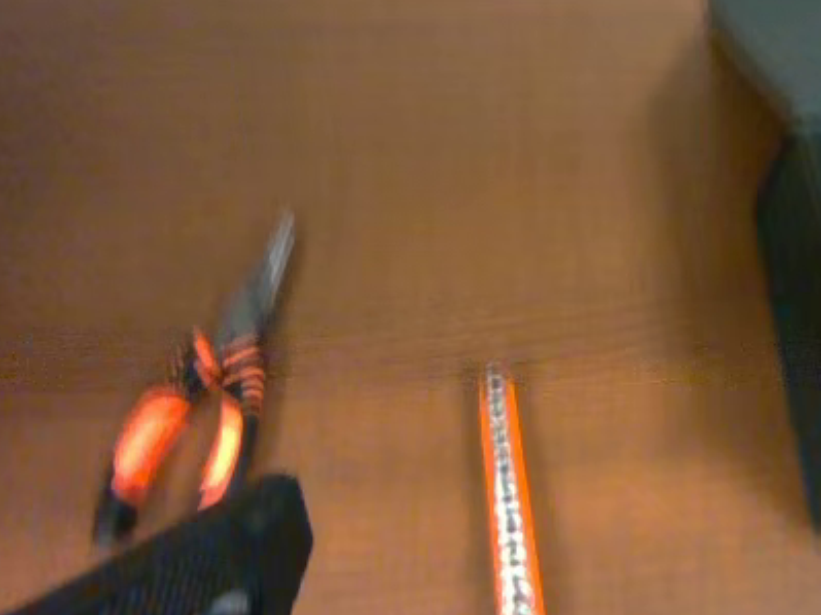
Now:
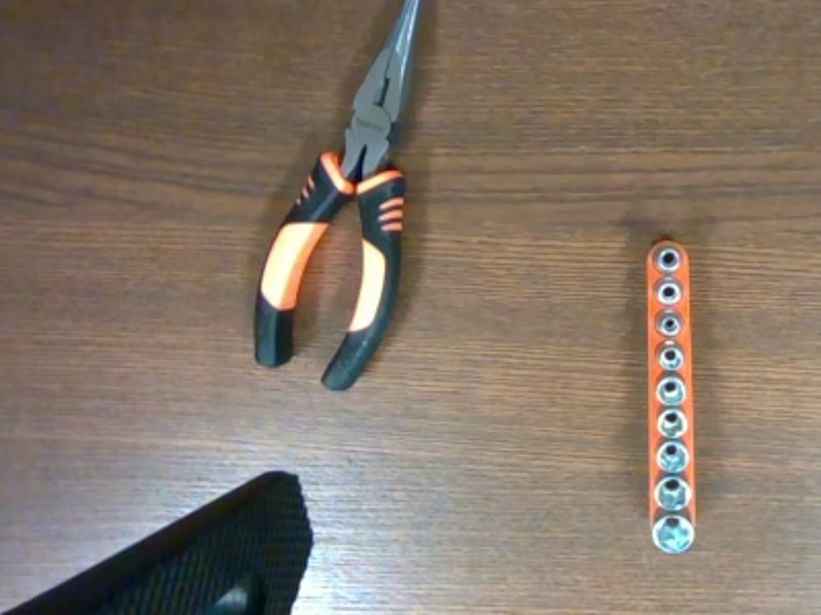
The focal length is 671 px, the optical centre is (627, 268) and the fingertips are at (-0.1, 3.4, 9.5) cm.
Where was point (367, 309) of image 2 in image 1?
[222, 466]
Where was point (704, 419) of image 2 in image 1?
[544, 534]
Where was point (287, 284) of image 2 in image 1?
[143, 460]
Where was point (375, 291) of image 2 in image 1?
[232, 446]
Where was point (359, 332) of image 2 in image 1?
[211, 489]
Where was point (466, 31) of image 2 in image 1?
[326, 248]
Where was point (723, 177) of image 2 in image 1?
[535, 330]
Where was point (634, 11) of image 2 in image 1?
[459, 225]
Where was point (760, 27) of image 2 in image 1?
[552, 227]
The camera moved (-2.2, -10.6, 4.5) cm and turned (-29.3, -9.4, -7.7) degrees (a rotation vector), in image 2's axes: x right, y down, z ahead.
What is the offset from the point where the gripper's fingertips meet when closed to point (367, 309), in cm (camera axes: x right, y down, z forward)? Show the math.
Same point in image 1: (222, 466)
Lens distortion: small
With the camera's turn undone = (222, 466) rotated by (29.3, 9.4, 7.7) degrees = (362, 68)
Shift in y = 68 − 309 = -241 px
Pixels from centre = 68 − 268 = -200 px
Depth = (focal length × move down − pixels from centre × move ahead) ÷ shift = (671 × (-10.6) − (-200) × 4.5) ÷ (-241) = (-7112.6 − (-900)) ÷ (-241) = -6212.6 ÷ (-241) = 25.8 cm
Right of the camera = (x − centre x) × depth ÷ focal length = (367 − 627) × 25.8 ÷ 671 = -10.0 cm
Down from the camera = (y − centre y) × depth ÷ focal length = (309 − 268) × 25.8 ÷ 671 = 1.6 cm
From the fingertips = (right, down, depth) − fingertips = (-10.0, 1.6, 25.8) − (-0.1, 3.4, 9.5) = (-9.9, -1.8, 16.3) cm
Would the fingertips close on that exact spot? no
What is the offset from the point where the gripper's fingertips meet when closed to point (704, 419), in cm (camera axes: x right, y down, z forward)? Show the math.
Same point in image 1: (544, 534)
Lens distortion: small
With the camera's turn undone = (544, 534) rotated by (29.3, 9.4, 7.7) degrees = (648, 172)
Shift in y = 172 − 419 = -247 px
Pixels from centre = 172 − 268 = -96 px
Depth = (focal length × move down − pixels from centre × move ahead) ÷ shift = (671 × (-10.6) − (-96) × 4.5) ÷ (-247) = (-7112.6 − (-432)) ÷ (-247) = -6680.6 ÷ (-247) = 27.0 cm
Right of the camera = (x − centre x) × depth ÷ focal length = (704 − 627) × 27.0 ÷ 671 = 3.1 cm
Down from the camera = (y − centre y) × depth ÷ focal length = (419 − 268) × 27.0 ÷ 671 = 6.1 cm
From the fingertips = (right, down, depth) − fingertips = (3.1, 6.1, 27.0) − (-0.1, 3.4, 9.5) = (3.2, 2.7, 17.5) cm
Would the fingertips close on that exact spot? no
